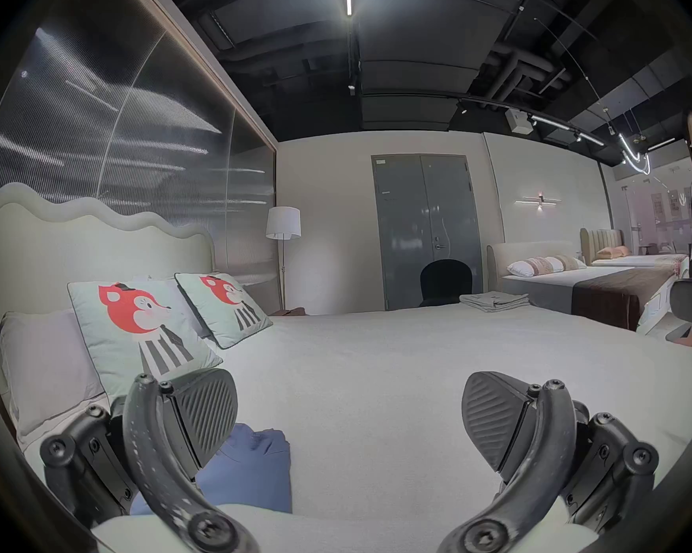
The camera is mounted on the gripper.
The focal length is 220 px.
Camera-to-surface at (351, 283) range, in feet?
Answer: About 9.6ft from the camera.
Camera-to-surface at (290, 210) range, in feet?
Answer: About 7.1ft from the camera.
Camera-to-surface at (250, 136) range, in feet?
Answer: About 7.0ft from the camera.
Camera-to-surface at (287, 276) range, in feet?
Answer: About 9.7ft from the camera.
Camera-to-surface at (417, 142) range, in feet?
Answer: About 9.1ft from the camera.
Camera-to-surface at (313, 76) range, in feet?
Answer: About 8.0ft from the camera.
